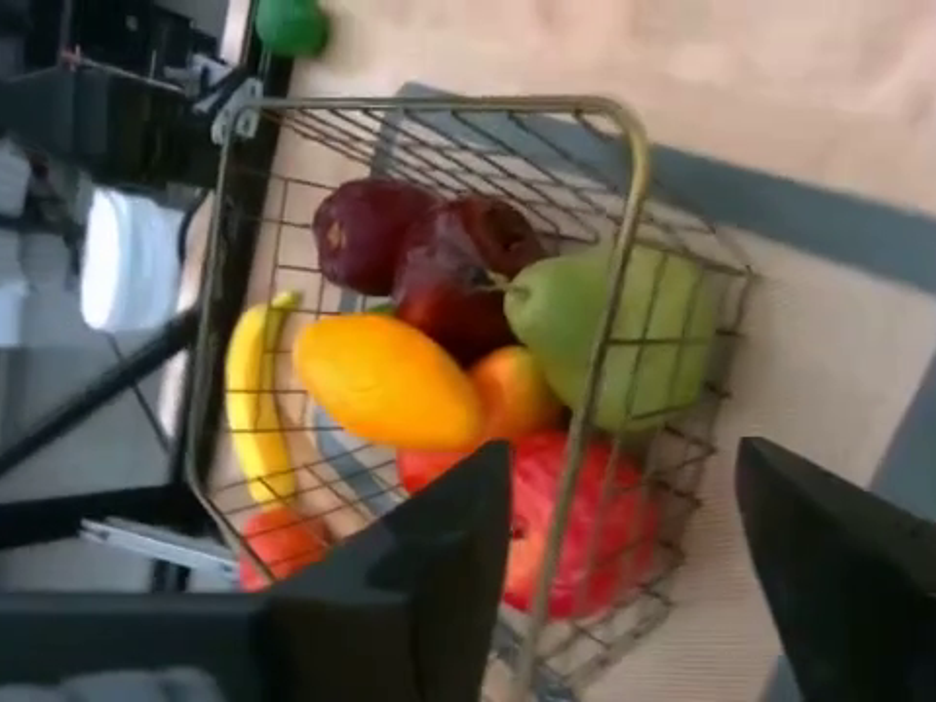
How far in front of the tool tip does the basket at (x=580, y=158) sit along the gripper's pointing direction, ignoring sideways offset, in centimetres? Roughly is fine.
25 cm.
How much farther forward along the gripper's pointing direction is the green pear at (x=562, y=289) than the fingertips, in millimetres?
120 mm.
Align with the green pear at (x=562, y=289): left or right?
Left.
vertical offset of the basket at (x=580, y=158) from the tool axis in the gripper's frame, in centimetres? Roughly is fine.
Up by 4 cm.
